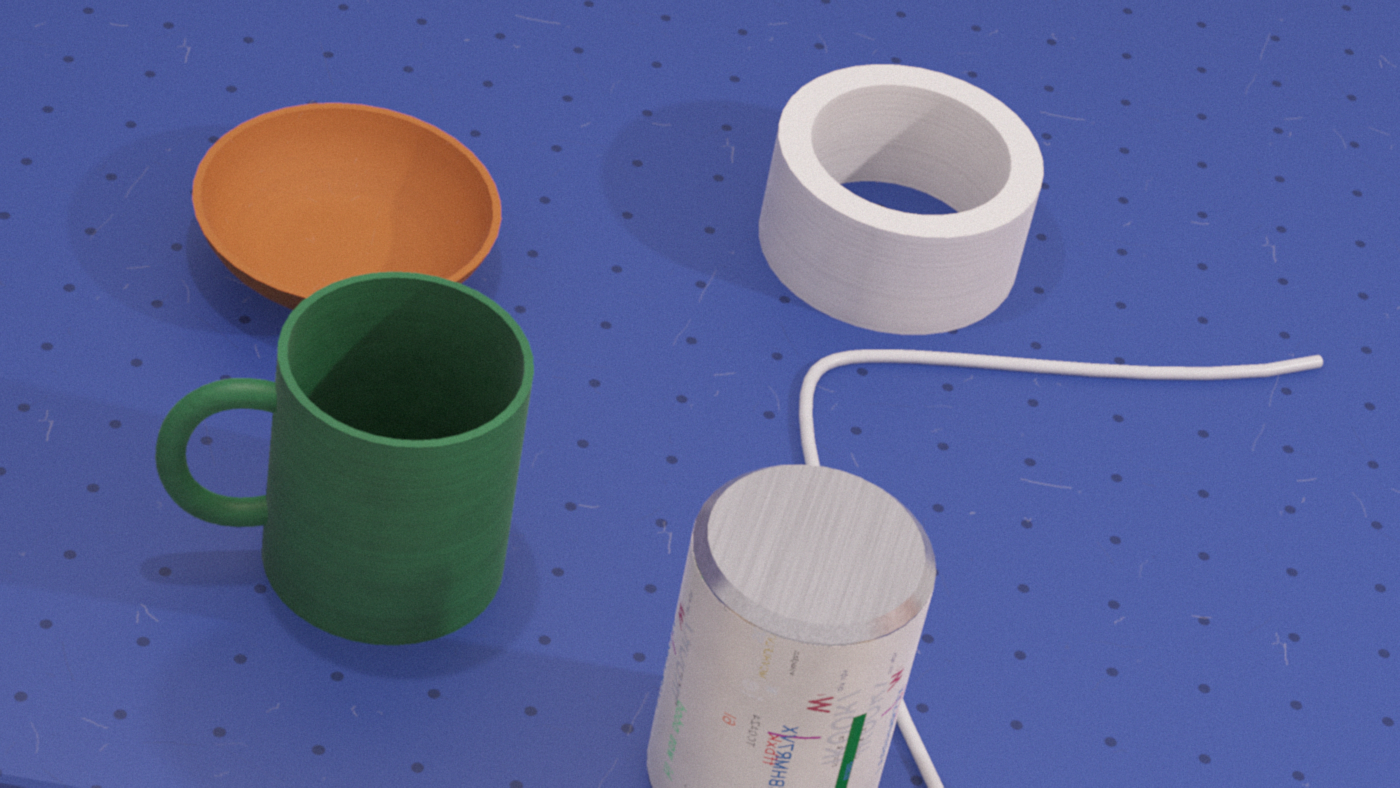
straight-line distance pixel [1029, 320] to the mug at [363, 496]:
317 mm
Euclidean distance the can at [791, 634] to the bowl at [342, 199]:
343 mm
depth to the can at [791, 634]:
981 mm
nearest to cam (the bowl at [342, 199]|the mug at [363, 496]):
the mug
pixel [914, 143] observed depth:
1296 mm
depth reading for pixel [431, 269]:
1226 mm
pixel [431, 269] to pixel [914, 143] straight line:
200 mm
pixel [311, 406]–pixel [942, 594] distance:
240 mm
